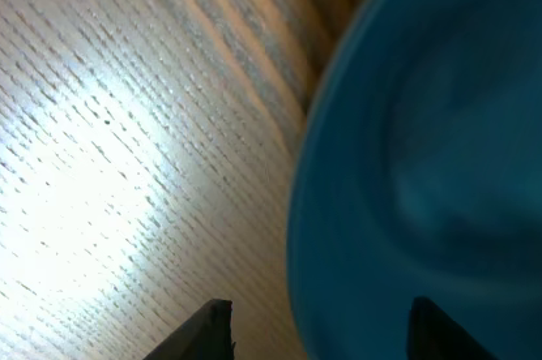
Question: In a straight line, how far is the light blue cup from the fingertips in mm?
Answer: Approximately 96 mm

